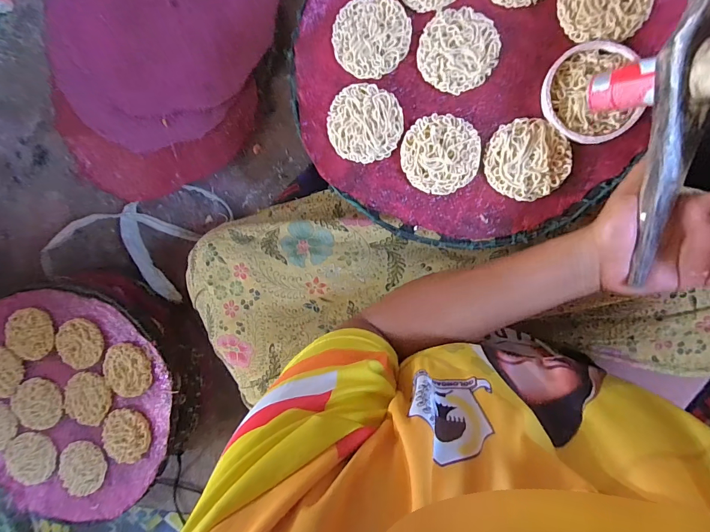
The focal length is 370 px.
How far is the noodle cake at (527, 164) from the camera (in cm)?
35.4
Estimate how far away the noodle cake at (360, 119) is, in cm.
37.3
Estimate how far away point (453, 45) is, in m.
0.356
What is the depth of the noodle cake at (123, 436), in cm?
53.5
